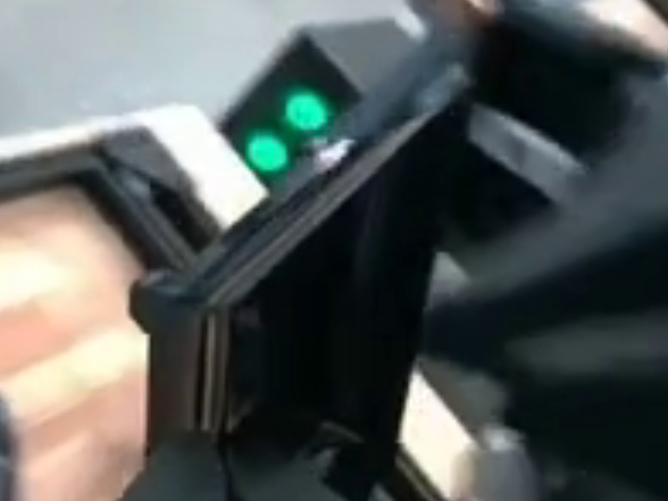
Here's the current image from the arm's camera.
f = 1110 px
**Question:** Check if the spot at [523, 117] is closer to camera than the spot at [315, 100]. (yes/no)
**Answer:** yes

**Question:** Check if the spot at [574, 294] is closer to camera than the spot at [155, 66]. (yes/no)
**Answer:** yes

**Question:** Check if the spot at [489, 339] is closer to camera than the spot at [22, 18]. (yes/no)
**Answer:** yes

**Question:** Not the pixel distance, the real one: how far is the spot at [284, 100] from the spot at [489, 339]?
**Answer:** approximately 2.05 m

